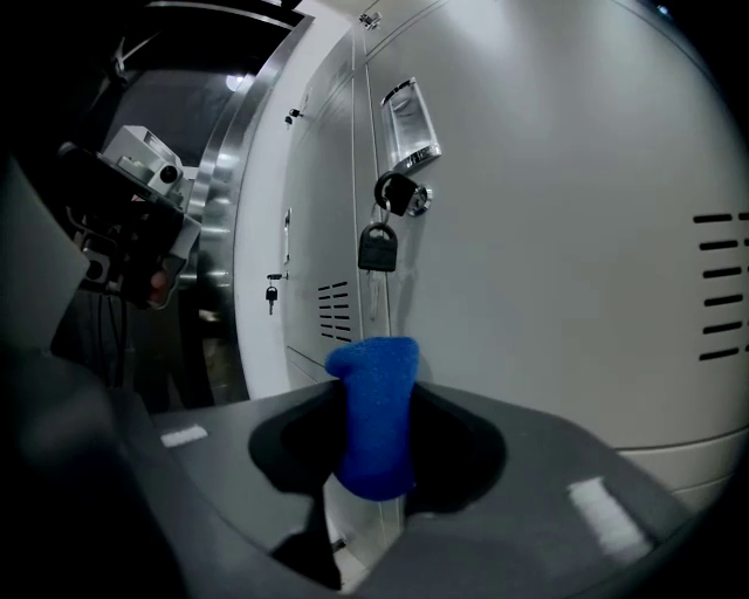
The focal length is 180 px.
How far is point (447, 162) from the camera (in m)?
0.089
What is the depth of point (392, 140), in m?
0.118
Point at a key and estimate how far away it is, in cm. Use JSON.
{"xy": [270, 293], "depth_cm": 30.3}
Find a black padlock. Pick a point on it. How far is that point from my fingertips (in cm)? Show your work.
Where the fingertips would meet: pixel (364, 379), depth ≈ 10.7 cm
Black padlock: pixel (378, 248), depth ≈ 9.2 cm
Ahead = object depth − fingertip depth = 9.2 − 10.7 = -1.5 cm
Right of the fingertips ≈ 0.9 cm
Down from the fingertips ≈ -7.8 cm
Distance = √(ahead² + right² + down²) = √((-1.5)² + 0.9² + (-7.8)²) = 8.0 cm
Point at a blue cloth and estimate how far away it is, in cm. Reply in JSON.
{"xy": [376, 415], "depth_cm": 7.5}
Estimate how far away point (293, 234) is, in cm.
29.7
